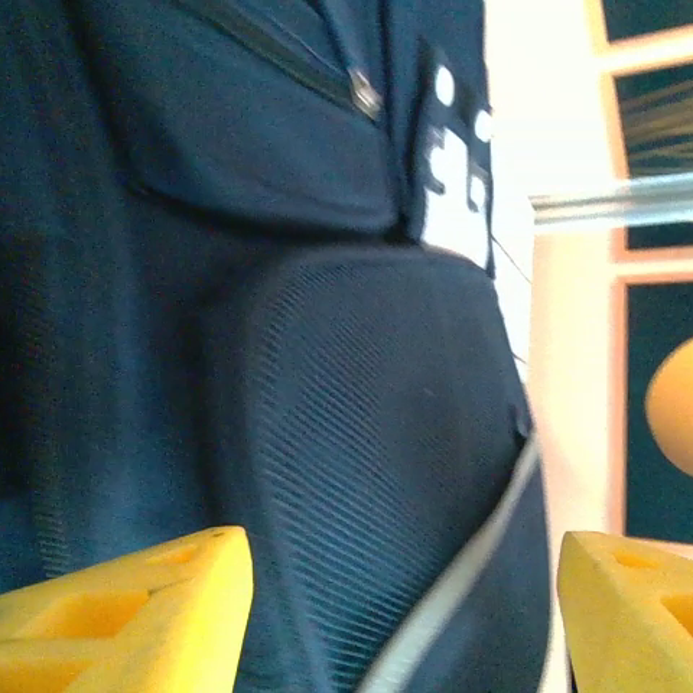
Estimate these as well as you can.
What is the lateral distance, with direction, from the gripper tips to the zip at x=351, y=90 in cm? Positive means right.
-1.6
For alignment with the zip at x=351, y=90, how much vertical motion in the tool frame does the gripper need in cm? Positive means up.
+6.6
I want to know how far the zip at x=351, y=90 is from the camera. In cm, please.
17.9
